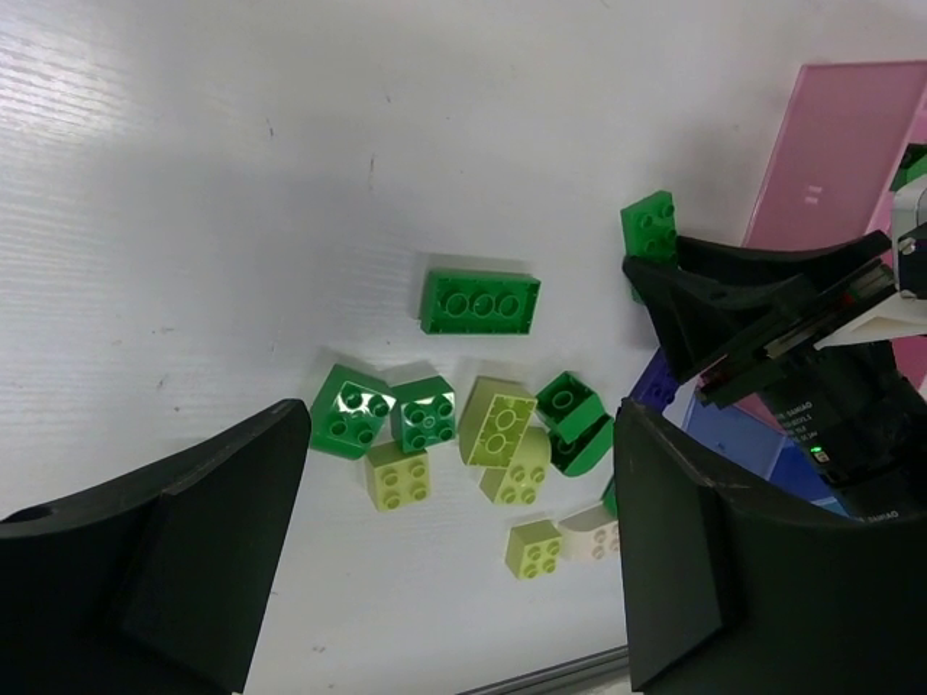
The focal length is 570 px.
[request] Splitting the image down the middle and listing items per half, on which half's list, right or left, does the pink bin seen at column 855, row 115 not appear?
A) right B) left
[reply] B
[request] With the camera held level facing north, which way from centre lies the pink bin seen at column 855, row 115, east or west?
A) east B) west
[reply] A
